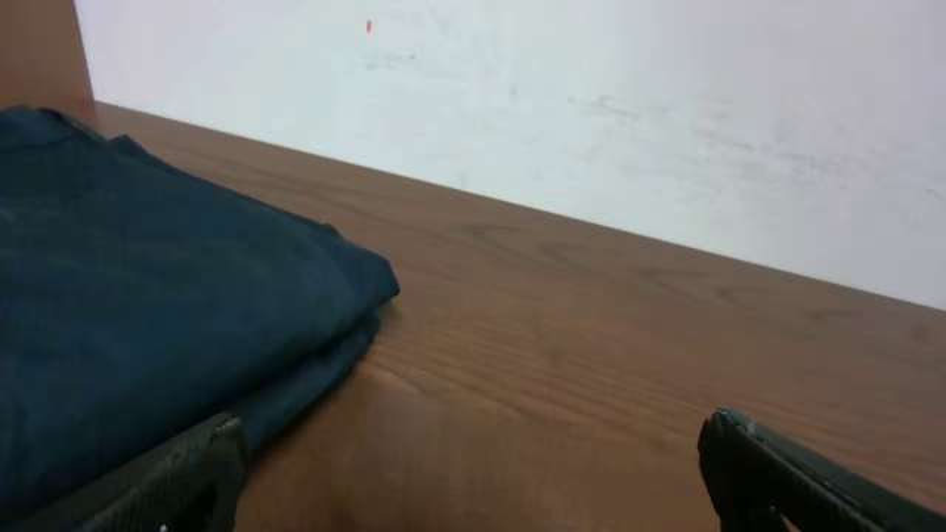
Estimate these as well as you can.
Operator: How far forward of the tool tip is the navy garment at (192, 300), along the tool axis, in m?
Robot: I'd say 0.109 m.
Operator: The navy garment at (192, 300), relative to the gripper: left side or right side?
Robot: Easy: left.
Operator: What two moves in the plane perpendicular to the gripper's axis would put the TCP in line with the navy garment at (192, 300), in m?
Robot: You'd move 0.123 m left and 0.032 m down.
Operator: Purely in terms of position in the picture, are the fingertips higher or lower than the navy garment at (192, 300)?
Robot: The fingertips are lower in the picture.
